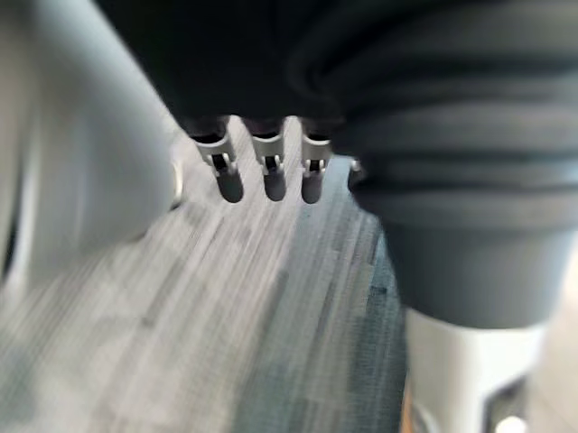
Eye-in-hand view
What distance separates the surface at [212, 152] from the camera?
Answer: 0.134 metres, roughly.
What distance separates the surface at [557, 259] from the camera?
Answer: 0.065 metres, roughly.
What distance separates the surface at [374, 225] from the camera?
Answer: 0.643 metres, roughly.
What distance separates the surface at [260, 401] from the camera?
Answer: 0.461 metres, roughly.
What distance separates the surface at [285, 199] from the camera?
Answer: 0.580 metres, roughly.
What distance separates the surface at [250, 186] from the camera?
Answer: 0.558 metres, roughly.
